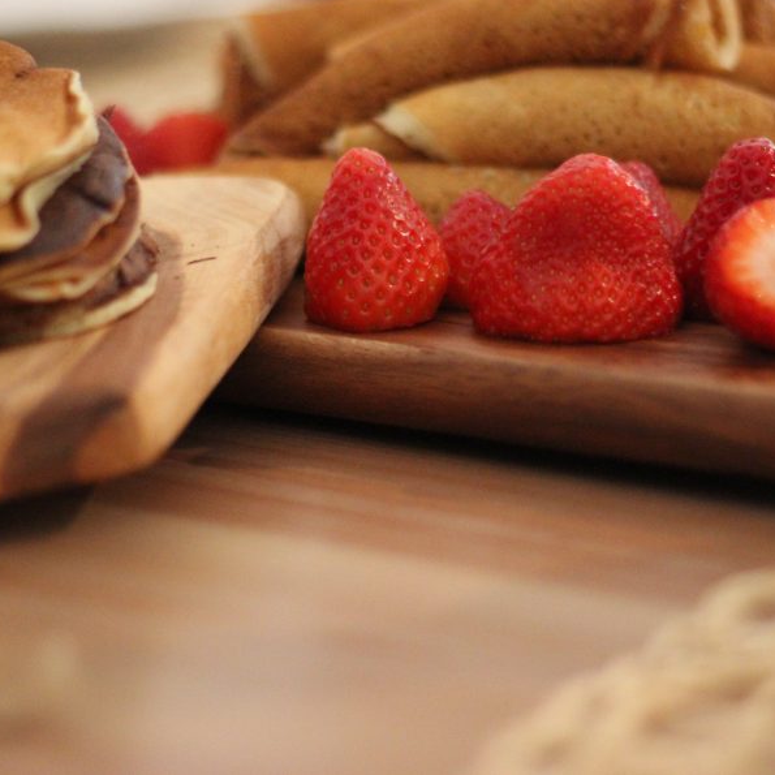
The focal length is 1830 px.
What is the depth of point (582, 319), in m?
0.34
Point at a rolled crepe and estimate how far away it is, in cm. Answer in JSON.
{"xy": [636, 125], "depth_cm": 41.3}
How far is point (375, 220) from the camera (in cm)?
36.0
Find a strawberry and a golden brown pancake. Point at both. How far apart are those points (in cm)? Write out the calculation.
Strawberry: pixel (578, 262), depth ~ 34.8 cm
Golden brown pancake: pixel (1, 280), depth ~ 31.8 cm
Gap in the image plane ~ 10.4 cm
Depth gap = 34.8 - 31.8 = 3.0 cm
Total distance = sqrt(gap in the image plane**2 + depth gap**2) = sqrt(10.4**2 + 3.0**2) = 10.8 cm
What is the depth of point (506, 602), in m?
0.30
